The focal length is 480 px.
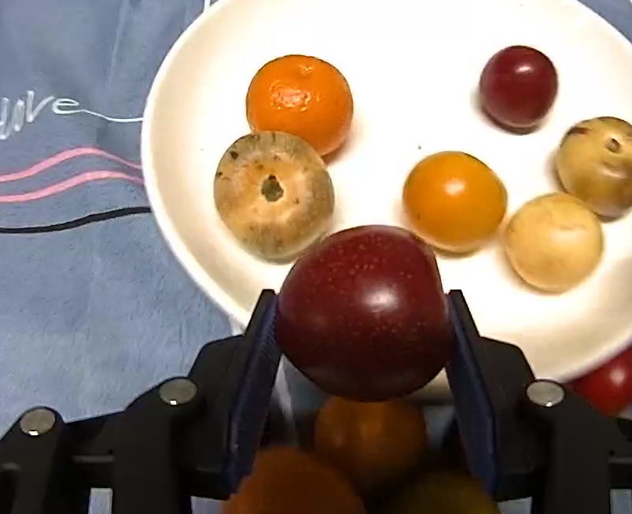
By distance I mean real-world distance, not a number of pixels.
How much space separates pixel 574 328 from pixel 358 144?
0.402 feet

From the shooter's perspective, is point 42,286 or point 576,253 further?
point 42,286

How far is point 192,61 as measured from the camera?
213 millimetres

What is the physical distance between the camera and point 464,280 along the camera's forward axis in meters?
0.183

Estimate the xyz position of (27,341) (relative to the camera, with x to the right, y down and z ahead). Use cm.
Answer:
(-12.2, 4.0, 17.8)

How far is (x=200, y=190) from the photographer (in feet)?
0.631

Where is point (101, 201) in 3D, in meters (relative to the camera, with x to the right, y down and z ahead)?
(-0.095, -0.022, 0.198)

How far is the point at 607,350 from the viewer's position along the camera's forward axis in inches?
5.40

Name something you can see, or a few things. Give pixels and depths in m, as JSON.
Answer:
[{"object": "dark red plum", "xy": [365, 311], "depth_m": 0.097}, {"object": "small red plum", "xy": [517, 87], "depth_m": 0.192}, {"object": "orange fruit", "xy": [455, 199], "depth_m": 0.163}, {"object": "white plate", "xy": [406, 0], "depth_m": 0.251}, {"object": "tangerine", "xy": [299, 103], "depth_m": 0.181}]

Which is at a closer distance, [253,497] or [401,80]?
[253,497]

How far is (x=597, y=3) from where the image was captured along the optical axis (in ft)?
0.871

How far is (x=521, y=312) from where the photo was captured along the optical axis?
17.5 cm

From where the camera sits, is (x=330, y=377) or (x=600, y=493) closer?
(x=600, y=493)

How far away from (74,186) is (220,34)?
0.105 meters

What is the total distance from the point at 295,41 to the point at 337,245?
17.6 centimetres

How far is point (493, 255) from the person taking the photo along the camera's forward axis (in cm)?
18.6

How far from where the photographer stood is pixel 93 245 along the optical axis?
0.197 metres

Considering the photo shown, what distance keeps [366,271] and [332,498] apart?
0.224ft
